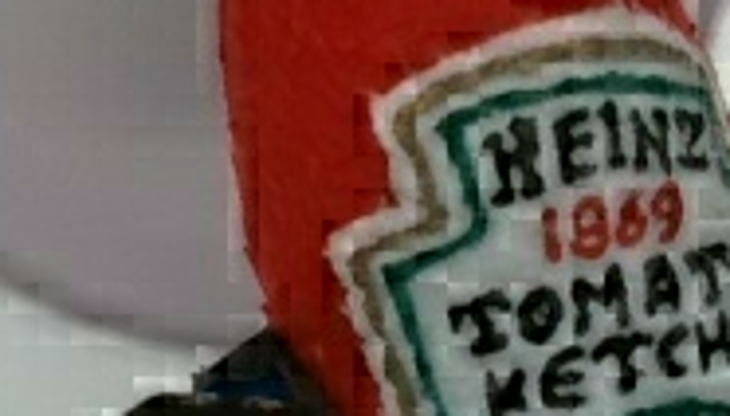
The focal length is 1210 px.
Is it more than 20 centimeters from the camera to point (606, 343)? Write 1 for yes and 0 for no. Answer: 0
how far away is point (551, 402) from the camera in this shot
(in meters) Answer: 0.130 meters.
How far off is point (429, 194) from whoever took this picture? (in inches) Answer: 5.0 inches.
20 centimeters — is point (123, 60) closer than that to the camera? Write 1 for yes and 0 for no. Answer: 0
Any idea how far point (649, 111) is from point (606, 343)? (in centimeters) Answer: 2.5 centimeters.
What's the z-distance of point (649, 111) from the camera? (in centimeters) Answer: 13.3 centimeters.
